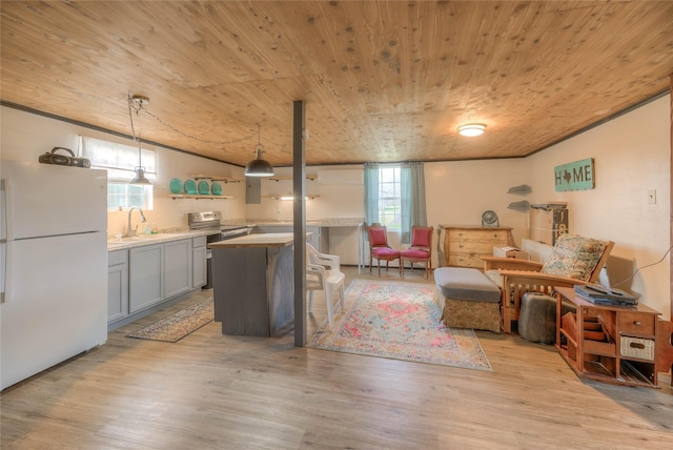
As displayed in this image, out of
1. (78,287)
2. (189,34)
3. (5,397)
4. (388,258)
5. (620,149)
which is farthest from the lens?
(388,258)

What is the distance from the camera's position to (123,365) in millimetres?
2309

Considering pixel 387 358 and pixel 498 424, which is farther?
pixel 387 358

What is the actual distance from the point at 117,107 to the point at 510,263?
4.54 metres

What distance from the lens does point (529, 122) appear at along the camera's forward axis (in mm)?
3201

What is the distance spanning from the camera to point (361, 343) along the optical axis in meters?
2.65

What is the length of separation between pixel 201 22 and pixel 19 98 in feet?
7.52

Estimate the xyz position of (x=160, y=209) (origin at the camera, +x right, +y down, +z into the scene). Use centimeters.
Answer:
(-262, -23, 427)

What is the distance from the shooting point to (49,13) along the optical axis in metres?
1.41

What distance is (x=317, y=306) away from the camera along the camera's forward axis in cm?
367

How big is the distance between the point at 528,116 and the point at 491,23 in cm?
192

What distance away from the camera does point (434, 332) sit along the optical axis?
2.87 m

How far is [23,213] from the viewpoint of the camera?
2.00 meters

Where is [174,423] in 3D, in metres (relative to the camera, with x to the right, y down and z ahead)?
(-0.95, 1.16, 1.68)

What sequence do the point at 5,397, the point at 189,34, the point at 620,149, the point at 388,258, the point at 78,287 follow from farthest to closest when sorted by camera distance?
the point at 388,258
the point at 620,149
the point at 78,287
the point at 5,397
the point at 189,34

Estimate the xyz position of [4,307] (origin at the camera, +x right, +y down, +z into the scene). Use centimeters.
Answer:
(-221, 55, 191)

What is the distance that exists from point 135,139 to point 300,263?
2.78m

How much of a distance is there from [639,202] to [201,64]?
379cm

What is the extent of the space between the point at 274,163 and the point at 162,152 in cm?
235

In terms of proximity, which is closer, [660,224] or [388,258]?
[660,224]

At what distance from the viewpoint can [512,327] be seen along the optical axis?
2.94m

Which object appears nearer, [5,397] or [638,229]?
[5,397]

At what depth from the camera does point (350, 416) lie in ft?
5.64
